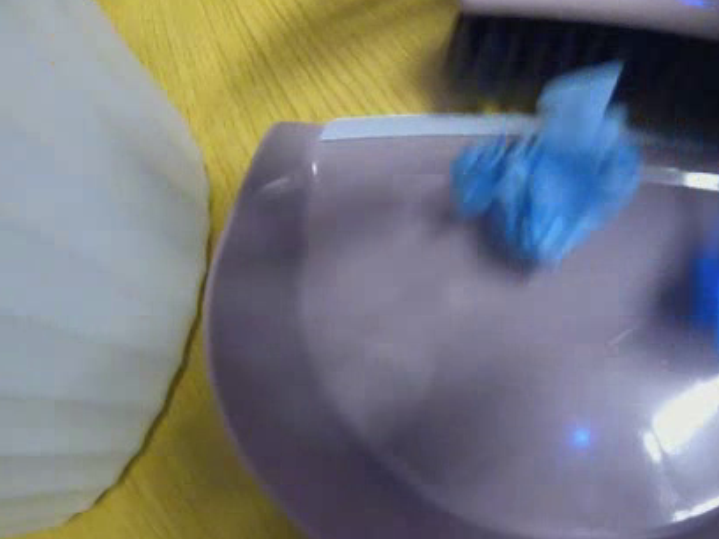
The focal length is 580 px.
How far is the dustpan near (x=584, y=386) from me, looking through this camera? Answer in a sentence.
The z-distance from the camera to the dustpan near (x=584, y=386) is 141 mm.
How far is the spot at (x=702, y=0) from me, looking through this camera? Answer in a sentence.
The z-distance from the camera to the spot at (x=702, y=0) is 122 mm.
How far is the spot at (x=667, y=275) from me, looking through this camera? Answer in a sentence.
The z-distance from the camera to the spot at (x=667, y=275) is 144 mm.
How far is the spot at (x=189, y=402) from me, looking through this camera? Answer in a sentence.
The z-distance from the camera to the spot at (x=189, y=402) is 197 mm.
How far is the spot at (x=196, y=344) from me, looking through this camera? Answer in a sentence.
The z-distance from the camera to the spot at (x=196, y=344) is 205 mm.
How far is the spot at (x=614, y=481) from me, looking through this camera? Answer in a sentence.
The z-distance from the camera to the spot at (x=614, y=481) is 127 mm.
